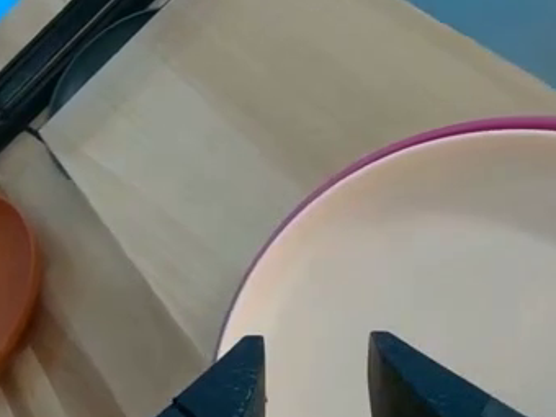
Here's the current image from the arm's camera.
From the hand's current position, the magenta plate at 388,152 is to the right.
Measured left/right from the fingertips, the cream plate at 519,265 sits 77 mm to the right.
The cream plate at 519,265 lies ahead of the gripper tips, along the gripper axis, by 78 mm.
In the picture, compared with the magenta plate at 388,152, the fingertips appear lower.
